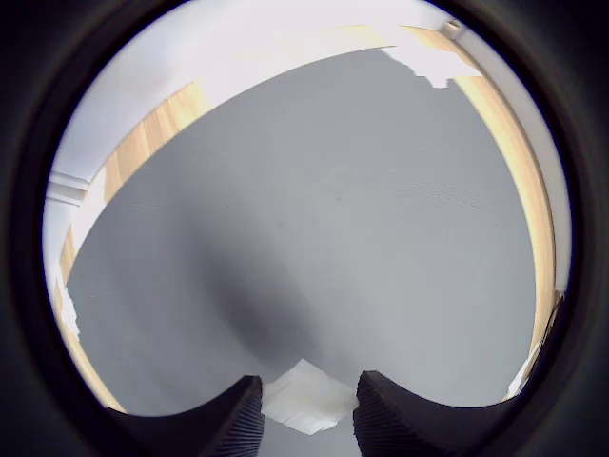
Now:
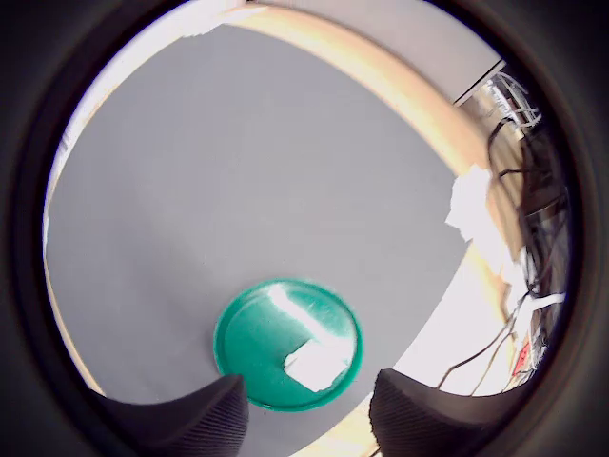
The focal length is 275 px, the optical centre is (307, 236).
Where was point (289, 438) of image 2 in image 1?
out of view
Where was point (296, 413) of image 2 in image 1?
out of view
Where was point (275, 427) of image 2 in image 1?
out of view
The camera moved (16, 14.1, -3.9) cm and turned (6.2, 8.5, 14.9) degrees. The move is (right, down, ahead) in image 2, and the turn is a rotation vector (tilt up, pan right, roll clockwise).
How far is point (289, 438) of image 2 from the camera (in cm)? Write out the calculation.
Same point in image 1: out of view, so can't triangulate
Estimated depth ≈ 12.7 cm
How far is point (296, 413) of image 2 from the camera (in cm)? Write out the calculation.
Same point in image 1: out of view, so can't triangulate
Estimated depth ≈ 13.3 cm
